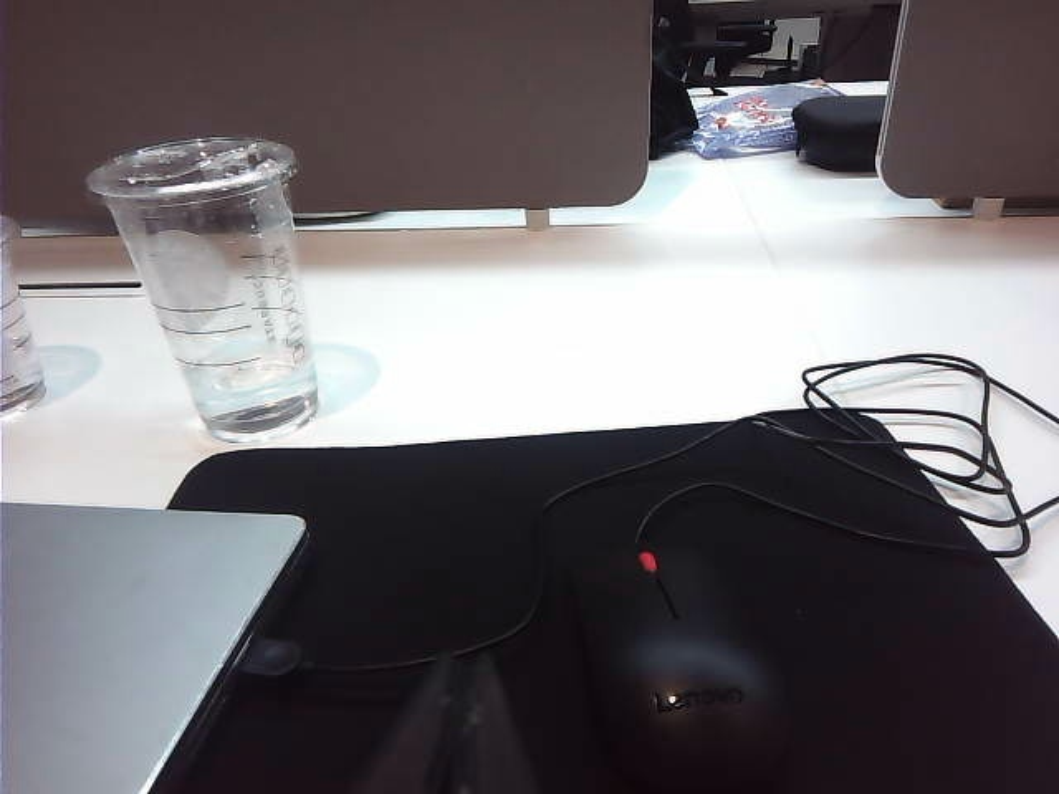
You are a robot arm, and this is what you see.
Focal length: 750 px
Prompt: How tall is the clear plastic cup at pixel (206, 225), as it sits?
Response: 0.147 m

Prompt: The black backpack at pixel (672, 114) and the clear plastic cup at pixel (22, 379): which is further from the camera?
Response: the black backpack

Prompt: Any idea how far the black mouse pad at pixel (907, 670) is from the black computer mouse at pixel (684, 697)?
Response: 0.092 m

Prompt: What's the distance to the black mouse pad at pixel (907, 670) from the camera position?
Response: 0.261 m

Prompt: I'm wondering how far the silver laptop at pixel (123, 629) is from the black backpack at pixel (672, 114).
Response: 0.859 m

